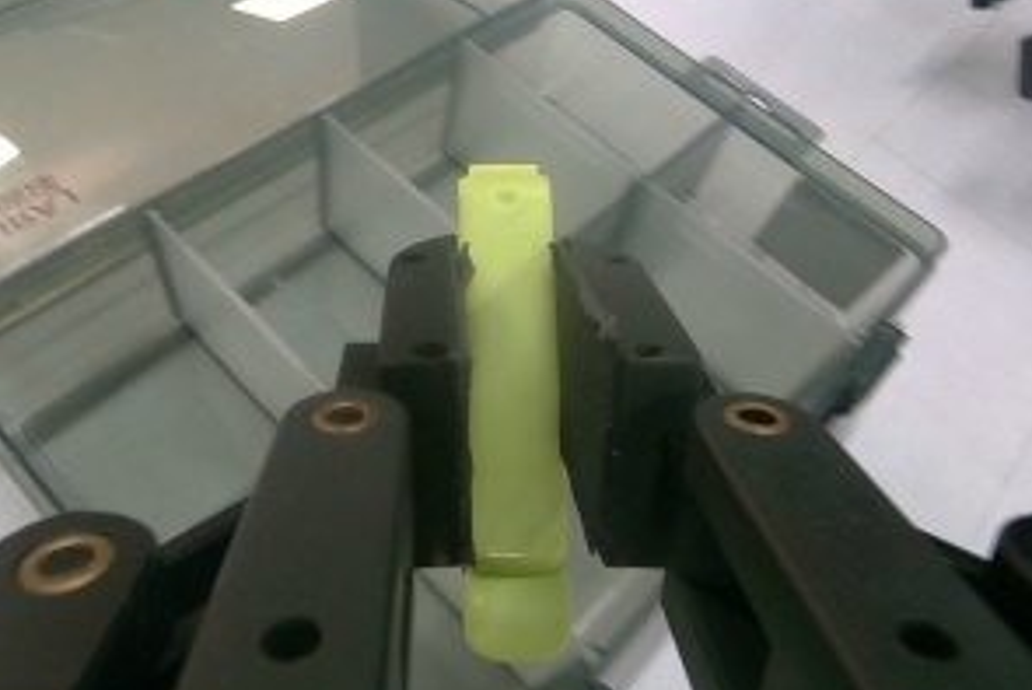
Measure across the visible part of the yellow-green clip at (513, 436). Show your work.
Actual size ≈ 7.5 cm
Endpoints: (509, 165), (518, 659)
Size in the image = sqrt((518 - 509)^2 + (659 - 165)^2) = 494 px
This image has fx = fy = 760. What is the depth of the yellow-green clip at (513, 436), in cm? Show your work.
Distance from the camera = focal length * actual size / size in the image = 760 * 7.5 / 494 = 11.5 cm
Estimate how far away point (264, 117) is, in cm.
23.6
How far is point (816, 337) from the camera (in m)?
0.179
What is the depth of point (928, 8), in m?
0.326
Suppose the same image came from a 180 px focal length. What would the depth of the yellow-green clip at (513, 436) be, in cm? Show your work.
Distance from the camera = focal length * actual size / size in the image = 180 * 7.5 / 494 = 2.7 cm
